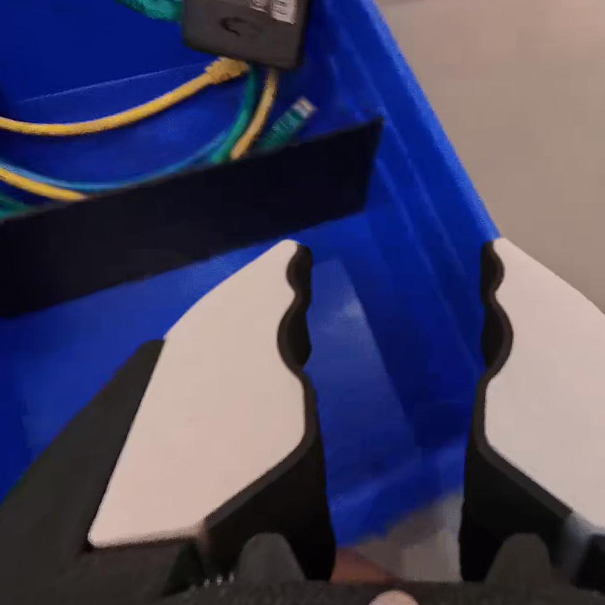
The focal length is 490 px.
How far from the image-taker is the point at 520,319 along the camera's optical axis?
0.089 m

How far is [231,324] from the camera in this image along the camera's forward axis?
100 mm

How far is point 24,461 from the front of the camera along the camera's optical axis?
0.244 metres

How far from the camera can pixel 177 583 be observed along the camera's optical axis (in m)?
0.063

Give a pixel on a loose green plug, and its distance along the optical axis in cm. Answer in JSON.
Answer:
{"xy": [288, 125], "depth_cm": 27.9}

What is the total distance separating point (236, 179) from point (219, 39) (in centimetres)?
6.9

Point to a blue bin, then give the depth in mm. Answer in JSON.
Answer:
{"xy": [7, 362], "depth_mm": 258}

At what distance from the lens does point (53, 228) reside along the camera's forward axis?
0.211 meters

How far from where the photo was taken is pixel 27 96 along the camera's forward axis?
31.2 centimetres

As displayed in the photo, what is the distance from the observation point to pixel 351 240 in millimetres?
271

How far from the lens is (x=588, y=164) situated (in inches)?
10.94

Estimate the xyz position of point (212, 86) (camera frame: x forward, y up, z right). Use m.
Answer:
(0.315, 0.135, -0.050)

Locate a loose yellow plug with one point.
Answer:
[222, 71]

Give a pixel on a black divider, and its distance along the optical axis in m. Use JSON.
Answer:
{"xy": [120, 236], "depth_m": 0.229}

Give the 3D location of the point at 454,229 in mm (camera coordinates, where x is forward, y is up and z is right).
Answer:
(180, 29, 60)
